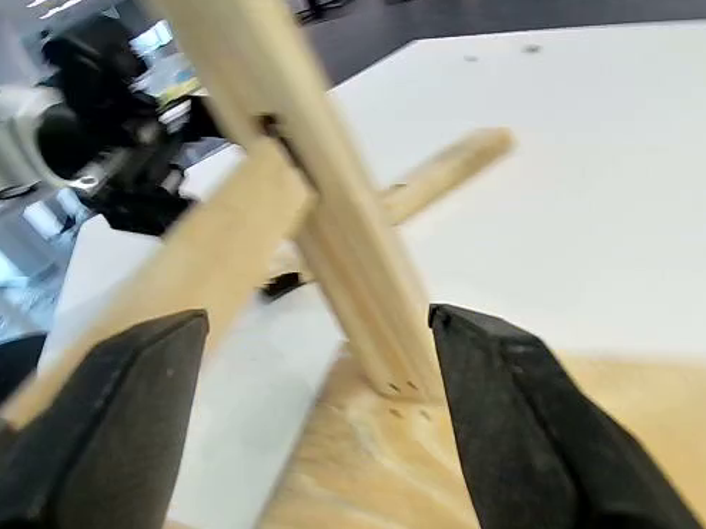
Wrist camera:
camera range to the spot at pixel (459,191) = 0.34 metres
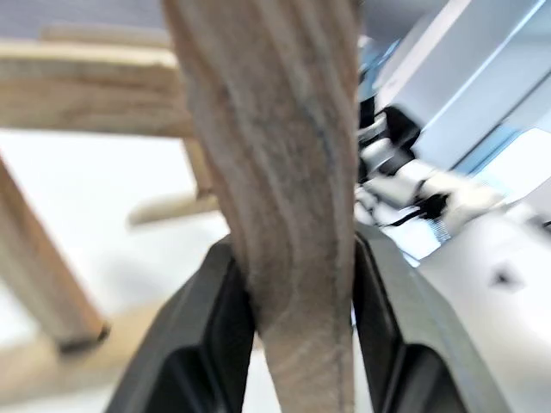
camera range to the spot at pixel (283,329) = 0.08 metres
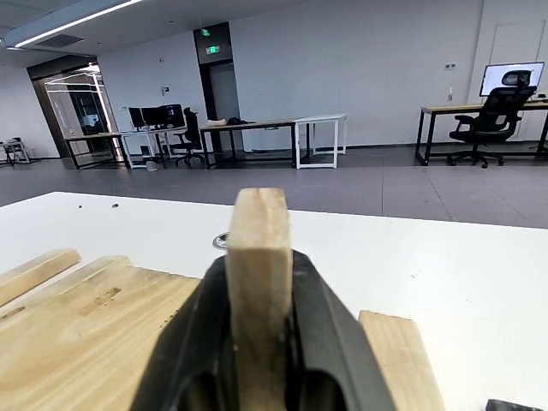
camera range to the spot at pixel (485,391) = 0.16 metres
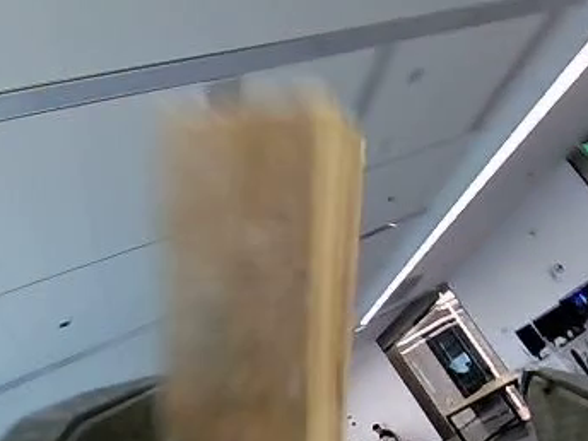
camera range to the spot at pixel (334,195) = 0.09 metres
